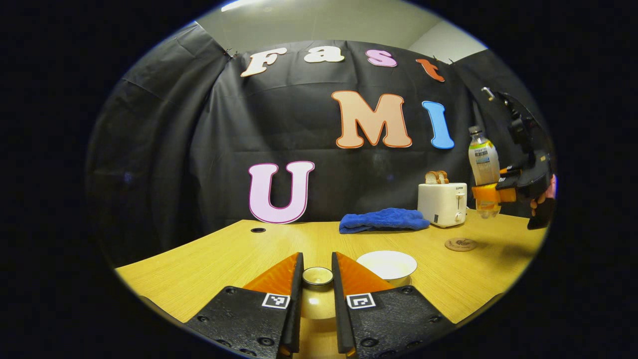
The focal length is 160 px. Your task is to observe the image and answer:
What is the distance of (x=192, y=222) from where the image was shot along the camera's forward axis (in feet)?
1.776

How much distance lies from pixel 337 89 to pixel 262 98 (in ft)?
1.231

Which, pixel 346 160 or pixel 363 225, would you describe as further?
pixel 346 160

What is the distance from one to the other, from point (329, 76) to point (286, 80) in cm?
22.4

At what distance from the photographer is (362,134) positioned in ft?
2.138

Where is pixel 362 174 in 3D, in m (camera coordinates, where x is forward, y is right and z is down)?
(0.661, 0.184, -0.039)

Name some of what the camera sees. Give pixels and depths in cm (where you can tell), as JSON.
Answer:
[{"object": "open teacup", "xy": [387, 264]}, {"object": "toaster", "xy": [442, 204], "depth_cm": 40.6}, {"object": "table", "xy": [224, 254], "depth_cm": 28.4}, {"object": "teacup lid", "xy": [317, 275]}]

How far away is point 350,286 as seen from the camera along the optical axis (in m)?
0.084

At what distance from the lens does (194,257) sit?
23.2cm

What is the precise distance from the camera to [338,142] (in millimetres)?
652

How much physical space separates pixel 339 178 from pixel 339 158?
0.093m

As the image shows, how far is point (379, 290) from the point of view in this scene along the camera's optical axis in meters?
0.069

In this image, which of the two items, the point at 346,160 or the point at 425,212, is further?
the point at 346,160

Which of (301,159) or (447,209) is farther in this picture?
(301,159)

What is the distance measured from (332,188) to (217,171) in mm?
523

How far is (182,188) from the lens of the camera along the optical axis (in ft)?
1.641

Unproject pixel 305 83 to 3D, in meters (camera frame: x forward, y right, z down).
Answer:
(0.658, -0.068, -0.568)

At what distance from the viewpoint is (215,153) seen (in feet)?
2.000
